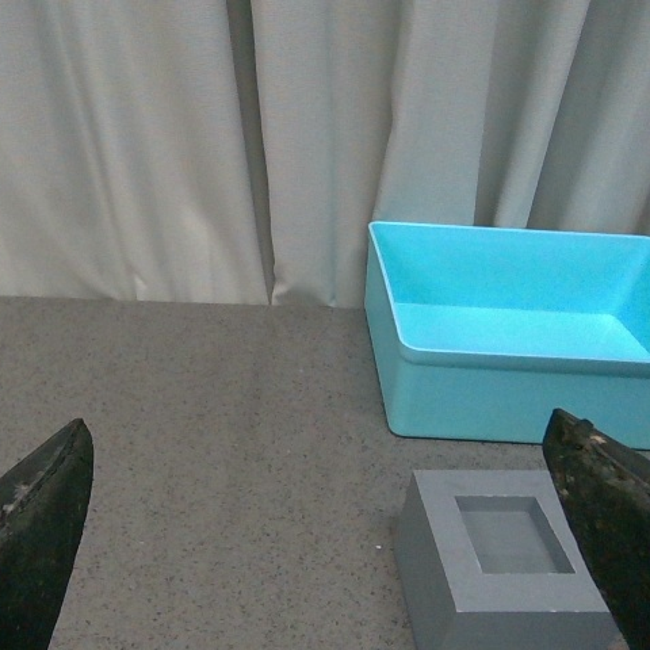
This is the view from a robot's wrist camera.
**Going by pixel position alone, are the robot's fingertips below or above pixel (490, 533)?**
above

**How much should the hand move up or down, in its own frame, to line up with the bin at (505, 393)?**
down: 18.5 centimeters

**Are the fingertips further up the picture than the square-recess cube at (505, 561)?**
yes

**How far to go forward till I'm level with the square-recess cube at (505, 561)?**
11.8 centimeters

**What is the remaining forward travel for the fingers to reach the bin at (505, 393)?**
26.2 centimeters

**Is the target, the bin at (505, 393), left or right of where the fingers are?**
right

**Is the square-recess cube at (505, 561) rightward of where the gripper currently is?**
yes

